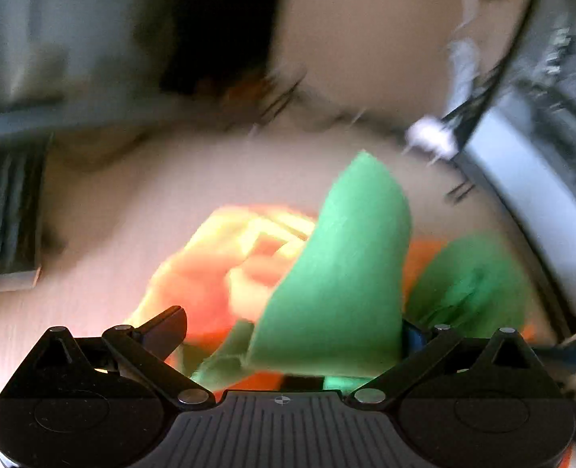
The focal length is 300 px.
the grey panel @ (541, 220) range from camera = 28.6 centimeters
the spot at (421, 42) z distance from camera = 34.8 centimeters
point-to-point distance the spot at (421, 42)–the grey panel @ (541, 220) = 30.3 centimeters
